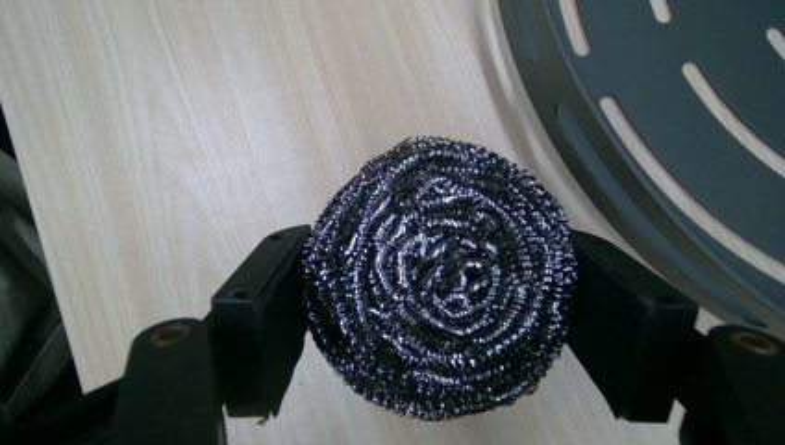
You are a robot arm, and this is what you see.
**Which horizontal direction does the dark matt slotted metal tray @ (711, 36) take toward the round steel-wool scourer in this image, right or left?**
Left.

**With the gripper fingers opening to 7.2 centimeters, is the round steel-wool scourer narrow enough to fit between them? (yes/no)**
Yes.

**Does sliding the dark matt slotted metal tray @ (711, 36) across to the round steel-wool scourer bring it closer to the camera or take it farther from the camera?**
Closer.

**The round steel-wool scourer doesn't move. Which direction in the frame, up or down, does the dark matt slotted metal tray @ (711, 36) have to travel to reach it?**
Down.

